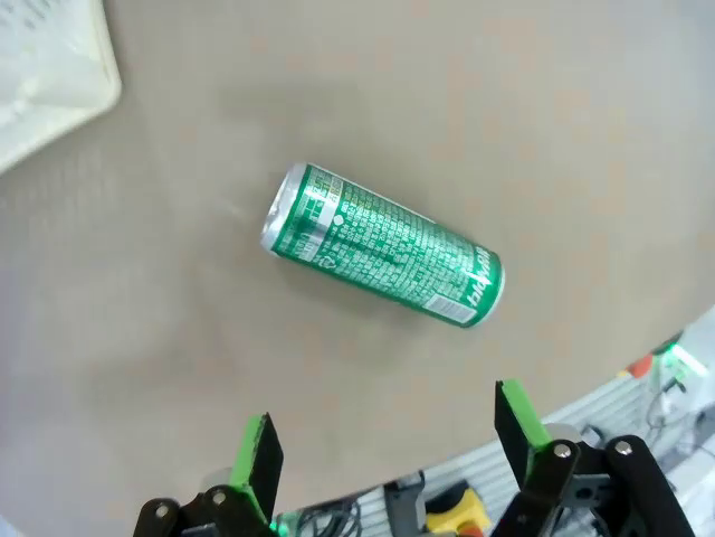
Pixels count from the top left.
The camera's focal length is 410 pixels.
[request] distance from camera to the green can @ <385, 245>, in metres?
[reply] approximately 0.202 m
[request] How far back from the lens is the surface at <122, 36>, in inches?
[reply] approximately 7.2 in
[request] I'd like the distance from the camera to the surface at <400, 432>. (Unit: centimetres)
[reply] approximately 30.5 cm
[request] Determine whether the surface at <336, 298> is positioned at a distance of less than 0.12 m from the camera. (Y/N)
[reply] N
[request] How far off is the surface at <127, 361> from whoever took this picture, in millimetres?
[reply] approximately 247 mm
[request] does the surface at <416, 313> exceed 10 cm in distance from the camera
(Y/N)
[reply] Y
